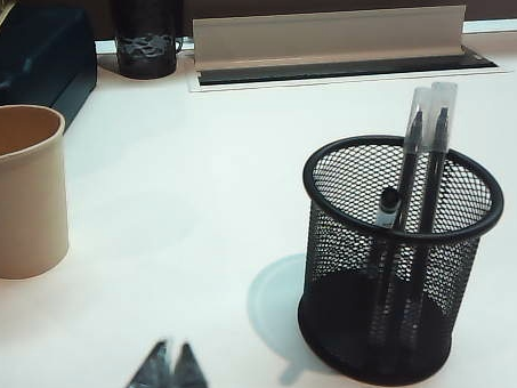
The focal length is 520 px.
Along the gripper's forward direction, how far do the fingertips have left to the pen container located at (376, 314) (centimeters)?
11.5 cm
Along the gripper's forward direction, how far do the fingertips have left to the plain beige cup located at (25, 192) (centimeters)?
18.8 cm
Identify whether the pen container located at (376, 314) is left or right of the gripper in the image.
right
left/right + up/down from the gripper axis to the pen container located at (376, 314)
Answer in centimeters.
right 8.1 cm and down 10.5 cm
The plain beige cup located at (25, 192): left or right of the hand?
left
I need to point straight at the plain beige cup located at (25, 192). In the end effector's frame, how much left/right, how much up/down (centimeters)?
left 10.7 cm and down 8.5 cm
